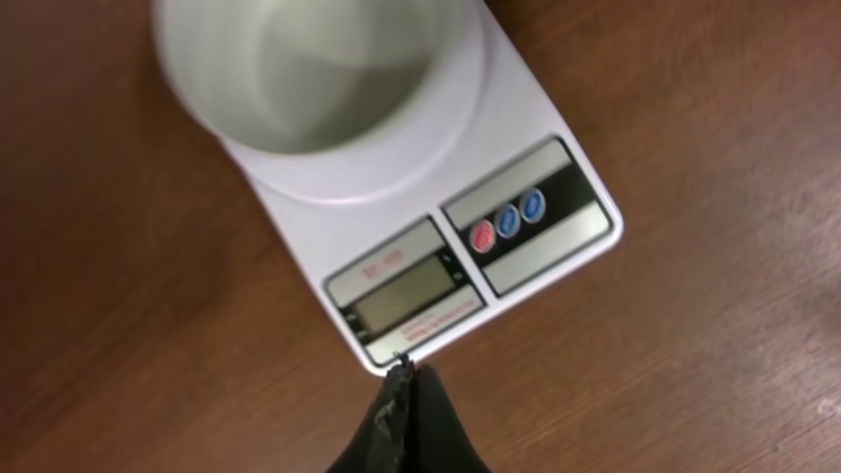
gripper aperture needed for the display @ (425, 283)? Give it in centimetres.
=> The physical width of the display @ (425, 283) comes out to 1.9cm.
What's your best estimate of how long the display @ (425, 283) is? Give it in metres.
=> The estimate for the length of the display @ (425, 283) is 0.051m.
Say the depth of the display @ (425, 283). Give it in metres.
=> Measured from the camera, the display @ (425, 283) is 0.219m away.
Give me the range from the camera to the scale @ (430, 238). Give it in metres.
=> From where the picture was taken, the scale @ (430, 238) is about 0.217m away.
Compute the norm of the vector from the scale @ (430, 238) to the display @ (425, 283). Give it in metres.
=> As the crow flies, the scale @ (430, 238) to the display @ (425, 283) is 0.023m.
